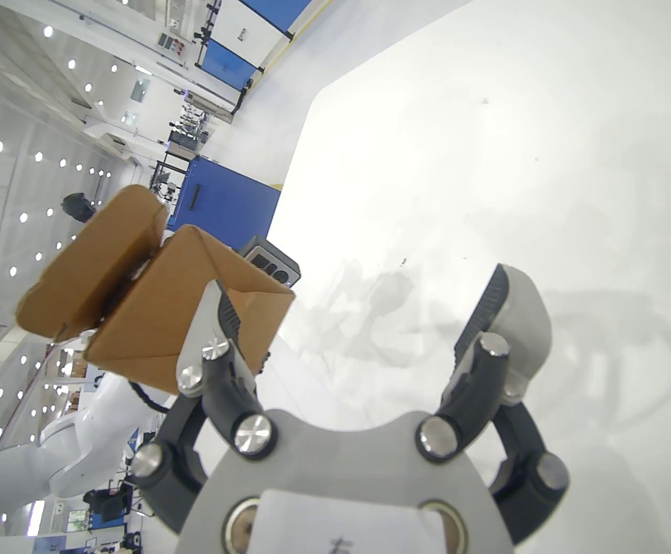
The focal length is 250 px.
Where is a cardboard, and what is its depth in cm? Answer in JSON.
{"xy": [138, 341], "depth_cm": 12.7}
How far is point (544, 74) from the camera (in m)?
0.240
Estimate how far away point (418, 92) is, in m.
0.370
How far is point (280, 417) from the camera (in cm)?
6.2
